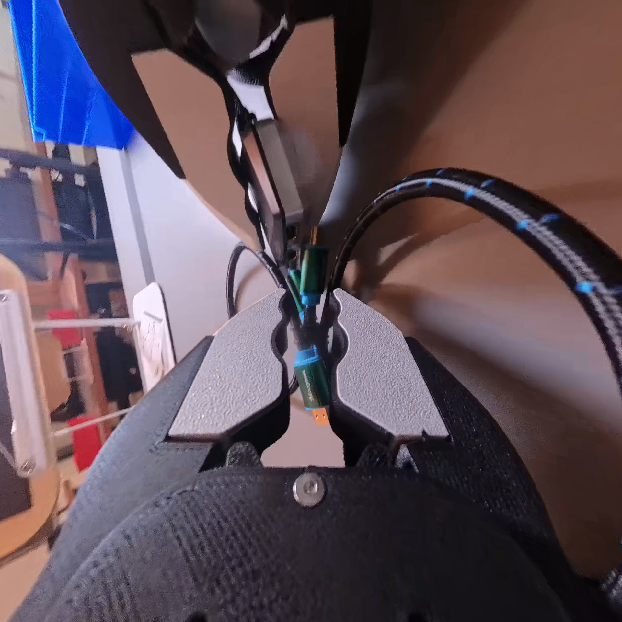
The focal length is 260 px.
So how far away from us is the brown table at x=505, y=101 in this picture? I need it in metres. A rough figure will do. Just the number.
0.10
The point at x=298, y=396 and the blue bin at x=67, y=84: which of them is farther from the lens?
blue bin at x=67, y=84
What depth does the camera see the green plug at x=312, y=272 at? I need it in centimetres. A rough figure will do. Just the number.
13
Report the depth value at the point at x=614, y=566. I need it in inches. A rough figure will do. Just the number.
4
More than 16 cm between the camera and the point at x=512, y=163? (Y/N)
N.
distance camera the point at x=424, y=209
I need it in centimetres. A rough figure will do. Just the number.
13
